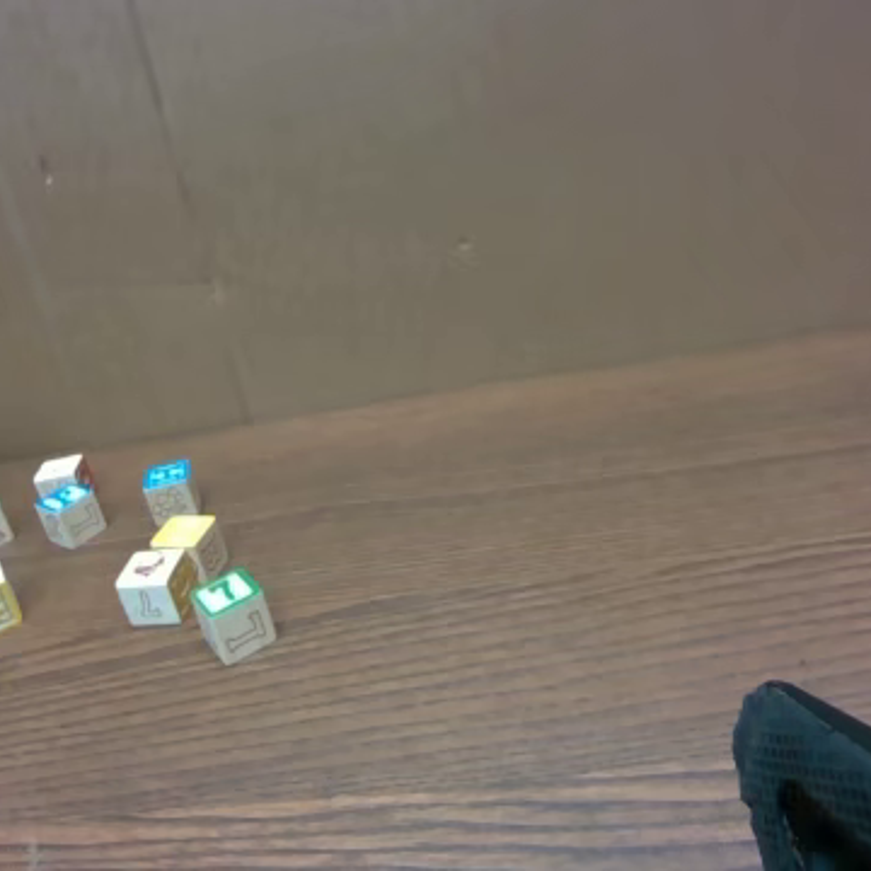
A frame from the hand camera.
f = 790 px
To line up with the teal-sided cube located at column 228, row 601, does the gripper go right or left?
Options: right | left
left
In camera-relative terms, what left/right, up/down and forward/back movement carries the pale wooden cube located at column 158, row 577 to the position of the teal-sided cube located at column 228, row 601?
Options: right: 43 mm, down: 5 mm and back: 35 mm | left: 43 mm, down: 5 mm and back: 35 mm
right: 43 mm, down: 5 mm and back: 35 mm
